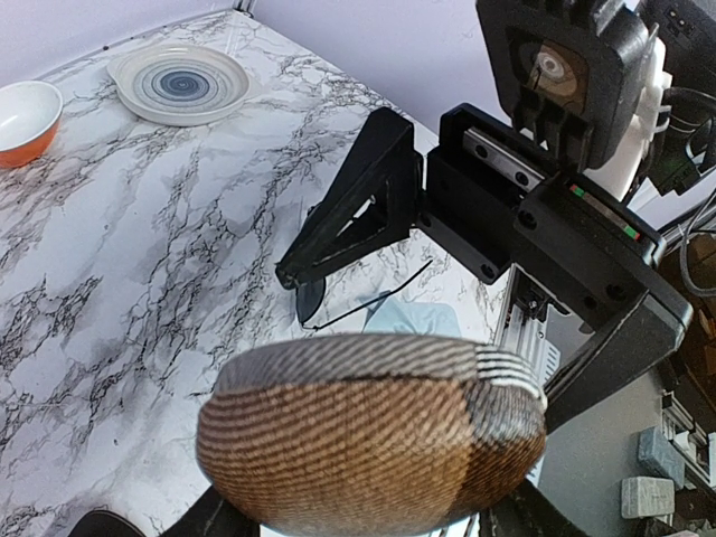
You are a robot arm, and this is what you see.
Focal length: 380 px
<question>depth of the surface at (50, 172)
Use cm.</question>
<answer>Depth: 29.9 cm.</answer>
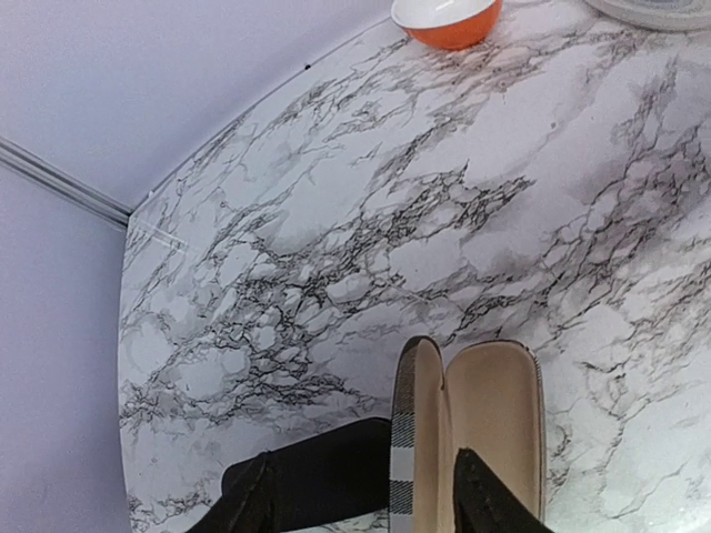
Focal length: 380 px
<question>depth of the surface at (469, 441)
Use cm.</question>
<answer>Depth: 20.4 cm.</answer>
